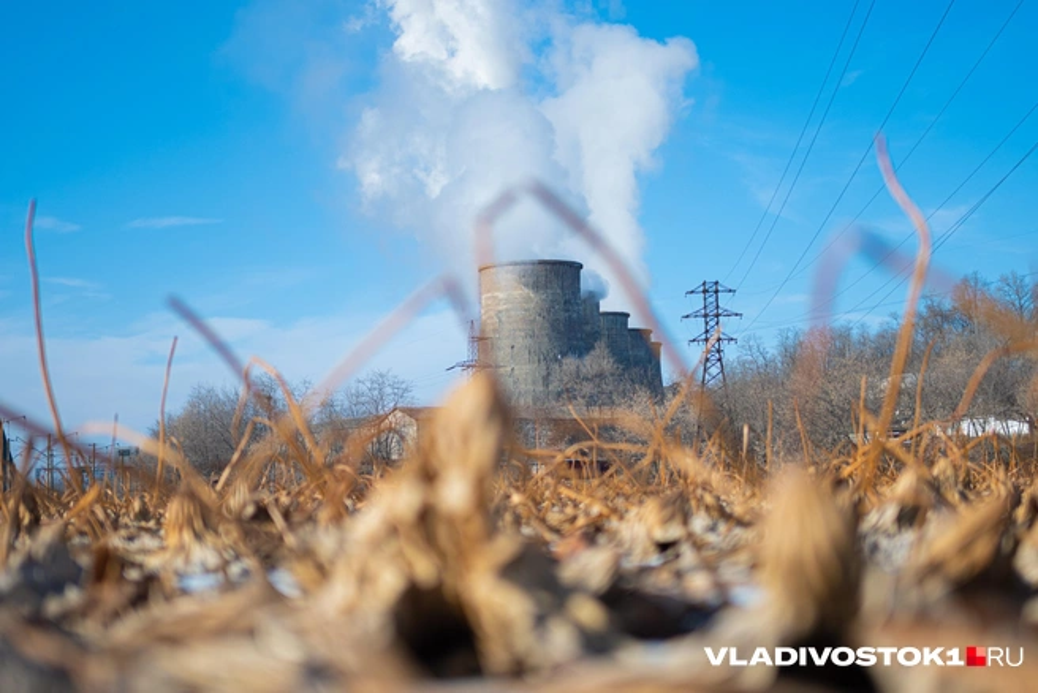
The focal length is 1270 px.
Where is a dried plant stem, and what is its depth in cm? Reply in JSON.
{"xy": [909, 306], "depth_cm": 144.0}
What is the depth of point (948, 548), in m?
1.39
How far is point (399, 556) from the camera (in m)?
1.38
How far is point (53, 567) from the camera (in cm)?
140.9
